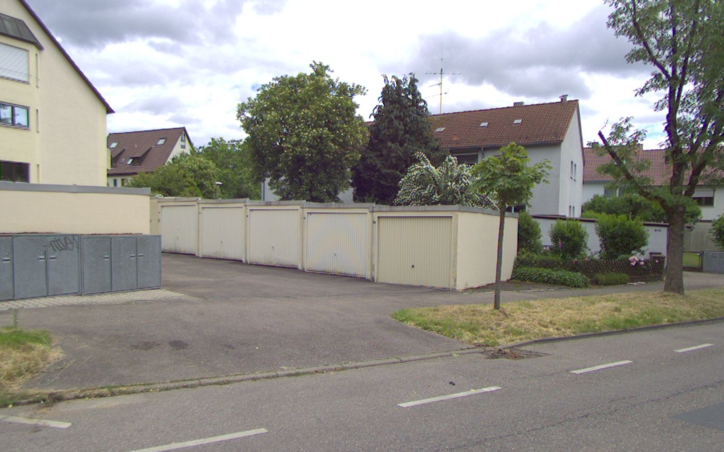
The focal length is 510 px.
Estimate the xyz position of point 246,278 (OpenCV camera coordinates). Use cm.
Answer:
(-338, 146, 1475)

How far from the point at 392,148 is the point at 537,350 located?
784 inches

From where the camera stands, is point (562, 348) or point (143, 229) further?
point (143, 229)

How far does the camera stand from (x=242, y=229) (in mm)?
20498

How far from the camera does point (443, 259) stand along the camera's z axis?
15929 mm

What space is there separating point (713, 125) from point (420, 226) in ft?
26.0

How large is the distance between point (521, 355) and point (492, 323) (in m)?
1.80

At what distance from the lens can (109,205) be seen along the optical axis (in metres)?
11.8

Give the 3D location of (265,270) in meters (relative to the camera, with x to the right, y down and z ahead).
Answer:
(-3.27, 1.46, 17.00)

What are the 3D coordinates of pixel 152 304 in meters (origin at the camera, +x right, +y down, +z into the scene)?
(-4.08, 1.47, 9.59)

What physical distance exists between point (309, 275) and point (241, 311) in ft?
23.6

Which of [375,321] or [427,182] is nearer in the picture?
[375,321]

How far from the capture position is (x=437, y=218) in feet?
52.5

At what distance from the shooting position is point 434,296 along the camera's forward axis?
13.3m

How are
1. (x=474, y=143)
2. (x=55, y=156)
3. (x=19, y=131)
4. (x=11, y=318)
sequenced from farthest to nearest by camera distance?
(x=474, y=143) > (x=55, y=156) > (x=19, y=131) > (x=11, y=318)

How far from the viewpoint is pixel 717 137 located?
14748 mm

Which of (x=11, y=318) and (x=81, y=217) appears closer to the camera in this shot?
(x=11, y=318)

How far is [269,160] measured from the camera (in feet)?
86.9

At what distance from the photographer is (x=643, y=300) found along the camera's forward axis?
1354cm

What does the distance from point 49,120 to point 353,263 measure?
19.5 m

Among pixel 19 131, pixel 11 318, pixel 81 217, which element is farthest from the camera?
pixel 19 131

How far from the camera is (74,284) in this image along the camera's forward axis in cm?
1027

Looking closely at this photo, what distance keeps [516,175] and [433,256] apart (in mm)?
6142
